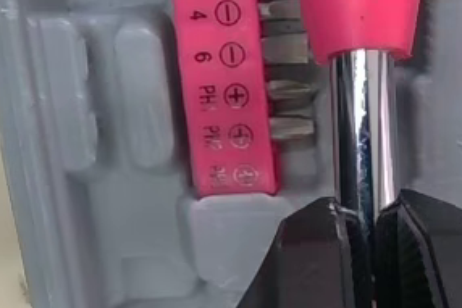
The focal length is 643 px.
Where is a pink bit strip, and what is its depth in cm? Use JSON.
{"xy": [217, 71], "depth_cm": 12.0}
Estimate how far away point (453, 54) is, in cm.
11.6
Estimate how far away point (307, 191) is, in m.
0.126
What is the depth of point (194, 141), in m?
0.123
